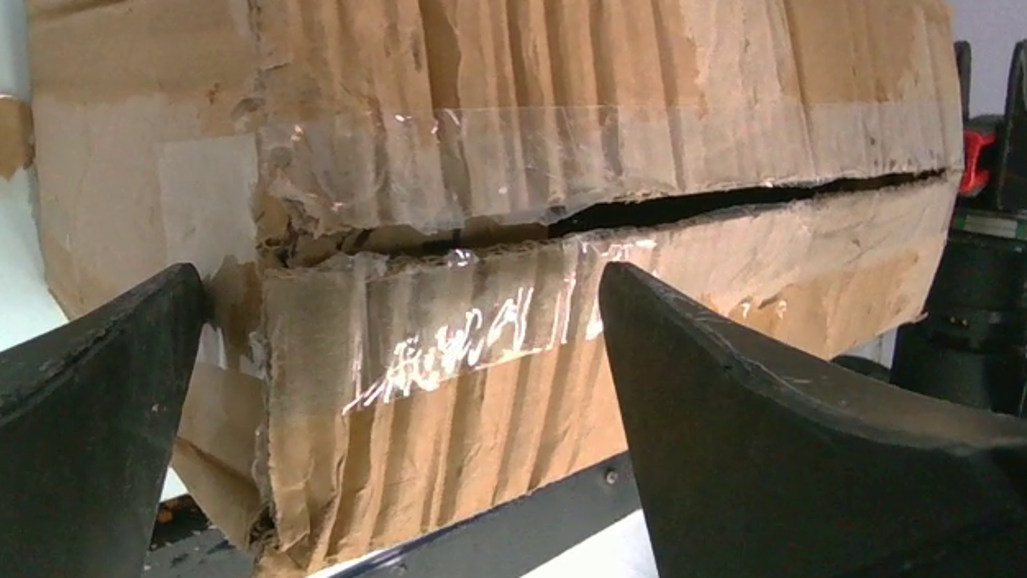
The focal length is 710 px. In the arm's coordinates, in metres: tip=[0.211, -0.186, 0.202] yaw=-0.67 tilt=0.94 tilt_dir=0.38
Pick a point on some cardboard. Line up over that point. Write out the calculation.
Cardboard: at (389, 63)
Spot straight below the gripper: (400, 279)
Offset right in the image ≈ -0.014 m
Offset up in the image ≈ 0.044 m
Image right, in the arm's axes = (cos(yaw), sin(yaw)) = (cos(-0.67), sin(-0.67)) = (0.784, -0.621)
Image up, in the arm's axes = (-sin(yaw), cos(yaw)) = (0.621, 0.784)
Move = offset right × image right + offset up × image up = -0.014 × (0.784, -0.621) + 0.044 × (0.621, 0.784) = (0.016, 0.043) m
Target = tip + move = (0.211, -0.186) + (0.016, 0.043) = (0.227, -0.143) m
Length of the move = √(0.016² + 0.043²) = 0.046 m
Lined up to begin with (within 0.02 m)? 0.046 ≥ 0.02, so no
